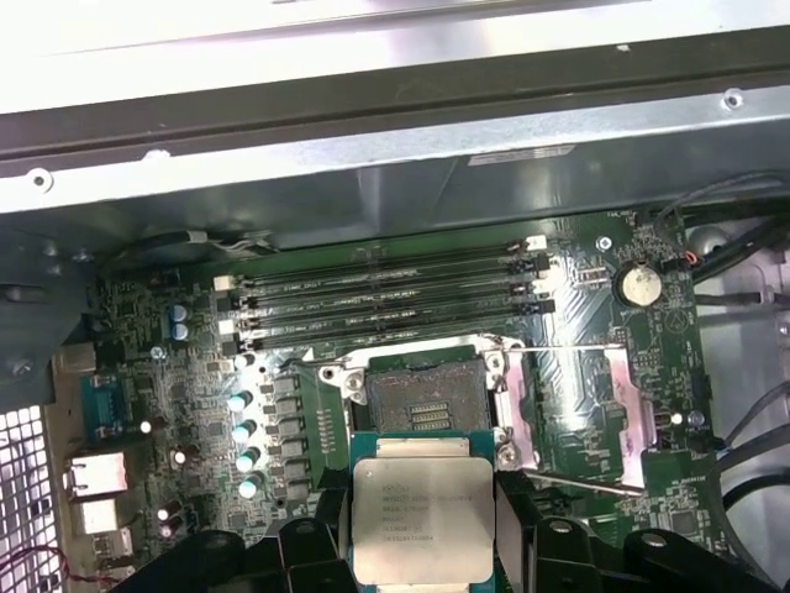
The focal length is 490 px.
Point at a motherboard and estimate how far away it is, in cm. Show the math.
Position in the image: (547, 334)
Edge pixels: (88, 440), (706, 377)
Size in the image = √((706 - 88)² + (440 - 377)²) = 621 px
Real size ≈ 30.5 cm
Depth = focal length × real size / size in the image = 490 × 30.5 / 621 = 24.1 cm
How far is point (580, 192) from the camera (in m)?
0.205
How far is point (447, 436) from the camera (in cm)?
15.0
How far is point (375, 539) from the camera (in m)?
0.143
